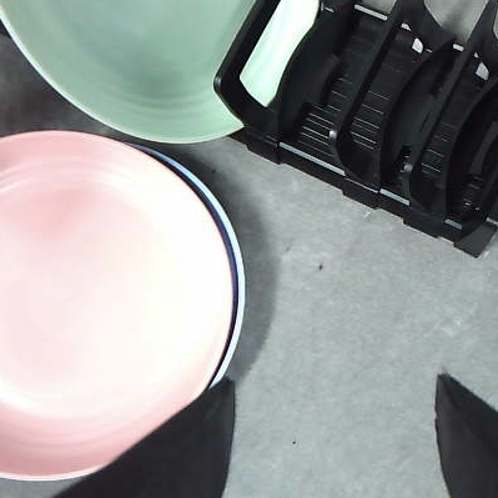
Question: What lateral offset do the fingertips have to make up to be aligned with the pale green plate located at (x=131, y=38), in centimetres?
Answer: 11.2 cm left.

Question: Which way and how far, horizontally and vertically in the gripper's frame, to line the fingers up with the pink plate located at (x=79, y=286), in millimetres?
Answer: 165 mm left; 77 mm down.

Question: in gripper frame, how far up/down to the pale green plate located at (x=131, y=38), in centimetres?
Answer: 7.4 cm up.

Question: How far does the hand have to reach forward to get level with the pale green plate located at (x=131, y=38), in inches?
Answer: 9.3 in.

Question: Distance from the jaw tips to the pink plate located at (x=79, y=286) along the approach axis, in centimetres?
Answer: 23.4 cm.

